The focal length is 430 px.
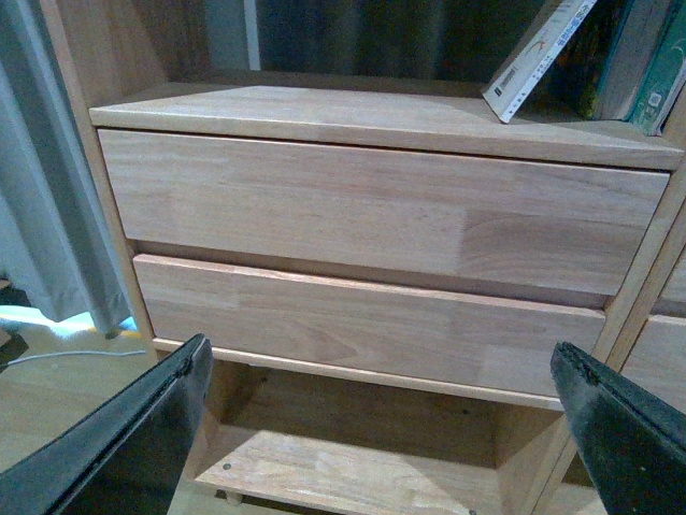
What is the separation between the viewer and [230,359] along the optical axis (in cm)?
57.3

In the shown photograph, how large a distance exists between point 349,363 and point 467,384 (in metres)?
0.146

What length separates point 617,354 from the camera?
46.4cm

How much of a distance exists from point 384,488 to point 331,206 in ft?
1.835

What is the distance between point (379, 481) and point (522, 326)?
0.455m

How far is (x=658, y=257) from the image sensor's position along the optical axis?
1.313 feet

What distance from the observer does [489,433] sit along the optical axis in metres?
0.847

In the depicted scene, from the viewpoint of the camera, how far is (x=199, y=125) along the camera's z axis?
0.417 metres

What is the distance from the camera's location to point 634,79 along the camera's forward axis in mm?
416

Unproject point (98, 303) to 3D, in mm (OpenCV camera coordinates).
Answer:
(-664, 126, 1155)

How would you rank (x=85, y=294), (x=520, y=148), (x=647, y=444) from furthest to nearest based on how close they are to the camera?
(x=85, y=294) > (x=520, y=148) > (x=647, y=444)

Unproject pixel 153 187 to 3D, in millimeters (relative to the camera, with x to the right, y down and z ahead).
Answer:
(-204, -75, 459)

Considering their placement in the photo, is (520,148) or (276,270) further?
(276,270)

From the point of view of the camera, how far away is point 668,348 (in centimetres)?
45.2

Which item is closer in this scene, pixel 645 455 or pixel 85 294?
pixel 645 455

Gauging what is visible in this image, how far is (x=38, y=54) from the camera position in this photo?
80.9 cm

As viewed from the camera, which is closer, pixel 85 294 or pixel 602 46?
pixel 602 46

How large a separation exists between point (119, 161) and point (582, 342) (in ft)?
1.744

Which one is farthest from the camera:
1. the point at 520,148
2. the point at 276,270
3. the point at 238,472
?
the point at 238,472

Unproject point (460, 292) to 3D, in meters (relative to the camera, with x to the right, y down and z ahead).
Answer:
(0.129, 0.039, 0.470)

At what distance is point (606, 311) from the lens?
444 mm

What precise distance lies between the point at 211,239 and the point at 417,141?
24.9 centimetres

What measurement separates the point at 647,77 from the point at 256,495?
0.803 metres
